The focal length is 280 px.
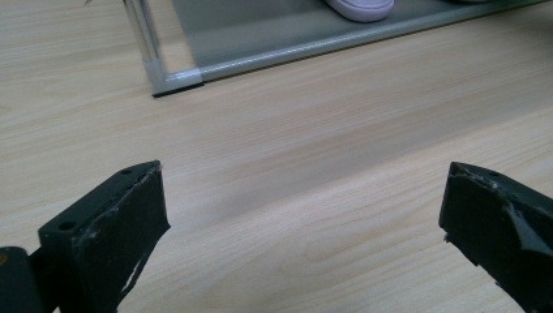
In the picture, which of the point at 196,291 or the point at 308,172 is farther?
the point at 308,172

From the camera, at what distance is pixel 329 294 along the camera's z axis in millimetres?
130

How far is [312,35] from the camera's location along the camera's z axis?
24.7 cm

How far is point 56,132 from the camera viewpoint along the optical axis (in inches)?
7.22

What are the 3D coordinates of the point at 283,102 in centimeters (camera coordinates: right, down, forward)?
(0.5, -3.9, 20.3)

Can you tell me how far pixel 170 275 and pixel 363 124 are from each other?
0.147 m

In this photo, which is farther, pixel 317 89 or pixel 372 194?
pixel 317 89

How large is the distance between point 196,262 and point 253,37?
19.0cm

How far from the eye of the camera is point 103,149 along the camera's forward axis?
0.578 ft

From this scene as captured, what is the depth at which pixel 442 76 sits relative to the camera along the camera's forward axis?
0.733 ft

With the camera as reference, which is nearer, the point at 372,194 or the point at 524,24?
the point at 372,194

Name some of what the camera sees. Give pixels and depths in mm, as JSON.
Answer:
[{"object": "rack corner post", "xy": [146, 39], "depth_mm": 174}]

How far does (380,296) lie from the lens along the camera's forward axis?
0.130 meters

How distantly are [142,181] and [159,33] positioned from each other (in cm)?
21.7

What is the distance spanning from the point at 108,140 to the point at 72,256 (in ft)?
0.472

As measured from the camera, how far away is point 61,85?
8.26 inches

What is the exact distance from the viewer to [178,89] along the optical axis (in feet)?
0.685

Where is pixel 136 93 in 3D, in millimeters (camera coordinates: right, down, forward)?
(-103, -46, 206)
